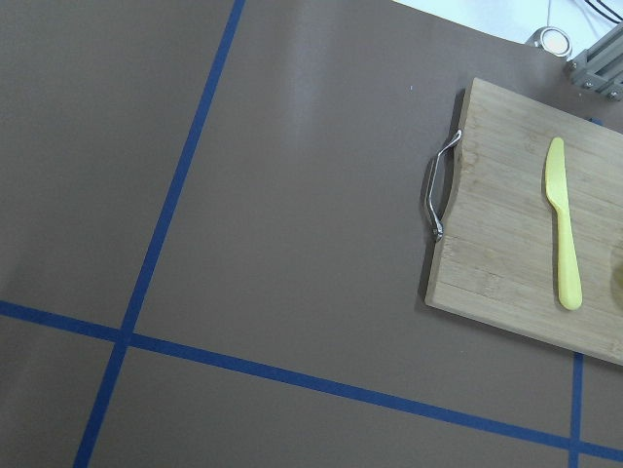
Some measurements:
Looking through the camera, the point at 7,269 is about 34.8 cm away.
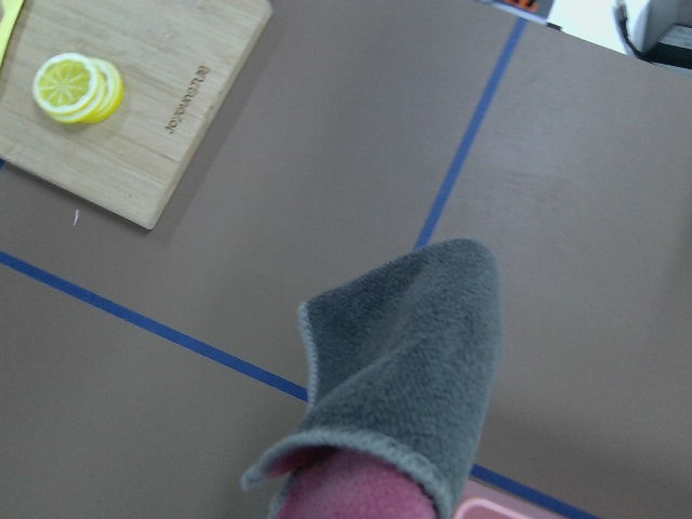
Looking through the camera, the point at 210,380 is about 43.1 cm away.
